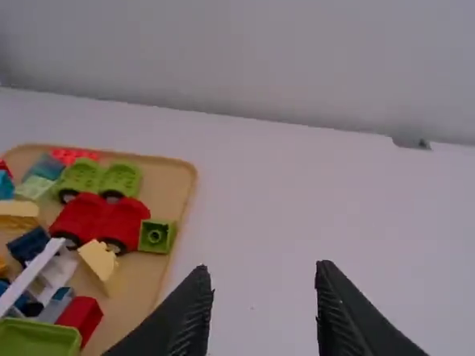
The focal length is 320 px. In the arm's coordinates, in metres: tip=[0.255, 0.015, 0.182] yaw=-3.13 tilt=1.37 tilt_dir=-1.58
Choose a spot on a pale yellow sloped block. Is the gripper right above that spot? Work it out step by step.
Pale yellow sloped block: pixel (98, 260)
Where the gripper would land: below the picture
Error right in the picture ~ -0.142 m
Error up in the picture ~ 0.128 m
Picture right, in the arm's axes = (cos(yaw), sin(yaw)) = (cos(-3.13), sin(-3.13)) = (-1.000, -0.012)
Picture up, in the arm's axes = (-sin(yaw), cos(yaw)) = (0.012, -1.000)
Move = error right * picture right + error up * picture up = -0.142 * (-1.000, -0.012) + 0.128 * (0.012, -1.000) = (0.144, -0.126) m
New position = tip + move = (0.255, 0.015) + (0.144, -0.126) = (0.399, -0.111) m
Length of the move = sqrt(0.144**2 + (-0.126)**2) = 0.191 m
Lined up (within 0.02 m)? 0.191 >= 0.02, so no
